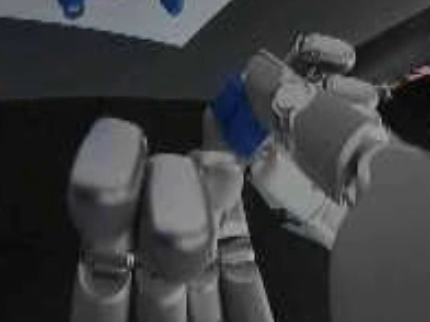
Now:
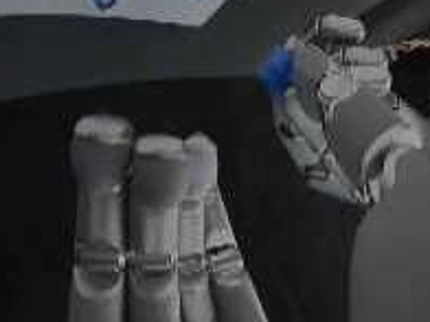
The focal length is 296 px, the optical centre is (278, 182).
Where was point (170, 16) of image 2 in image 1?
[146, 32]
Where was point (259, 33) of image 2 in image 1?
[245, 60]
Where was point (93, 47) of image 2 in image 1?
[66, 57]
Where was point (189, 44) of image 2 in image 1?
[168, 64]
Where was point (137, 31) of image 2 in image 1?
[112, 46]
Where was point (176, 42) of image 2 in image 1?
[156, 61]
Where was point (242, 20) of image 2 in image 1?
[226, 45]
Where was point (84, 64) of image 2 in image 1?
[58, 74]
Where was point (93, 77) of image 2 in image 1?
[68, 89]
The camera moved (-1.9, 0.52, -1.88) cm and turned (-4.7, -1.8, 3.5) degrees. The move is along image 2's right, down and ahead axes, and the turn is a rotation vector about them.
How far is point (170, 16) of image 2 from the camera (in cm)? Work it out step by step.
Match in image 1: (146, 32)
Lens distortion: too large to triangulate
Depth ≈ 28.2 cm
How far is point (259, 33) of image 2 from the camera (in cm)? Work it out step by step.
Match in image 1: (245, 60)
Lens distortion: too large to triangulate
Depth ≈ 47.8 cm
